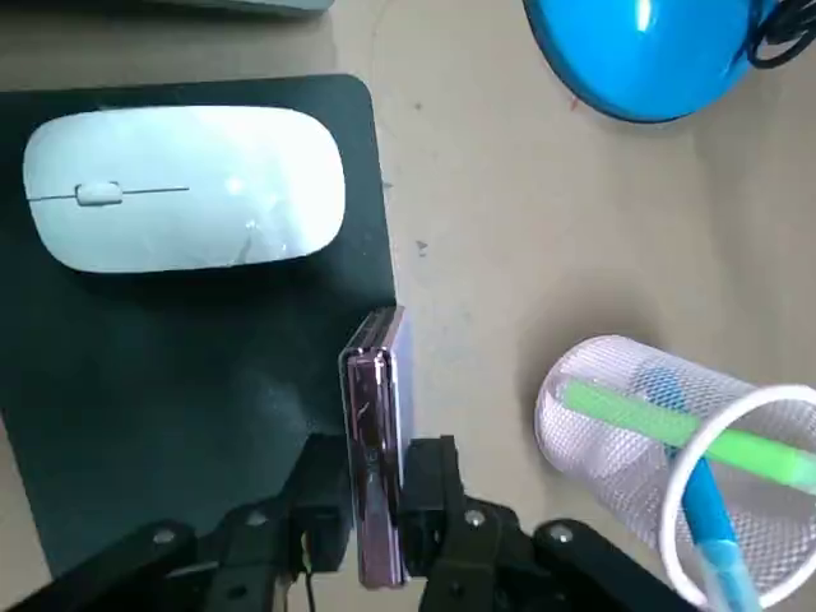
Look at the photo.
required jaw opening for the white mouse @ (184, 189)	5.6 cm
